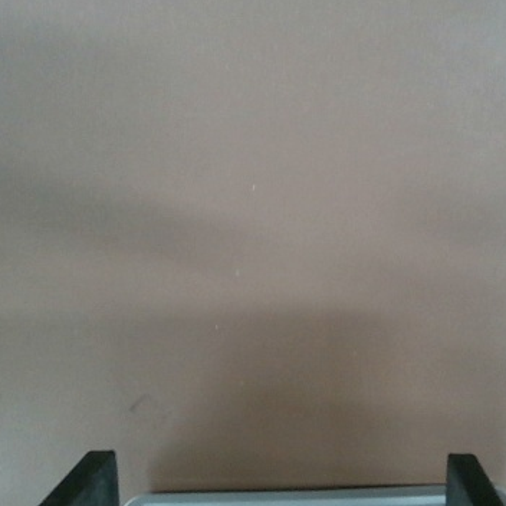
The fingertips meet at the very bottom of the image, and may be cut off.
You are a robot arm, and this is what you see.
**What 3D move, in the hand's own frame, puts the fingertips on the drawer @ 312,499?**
0.007 m right, 0.125 m down and 0.235 m forward

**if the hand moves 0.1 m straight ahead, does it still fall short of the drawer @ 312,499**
yes

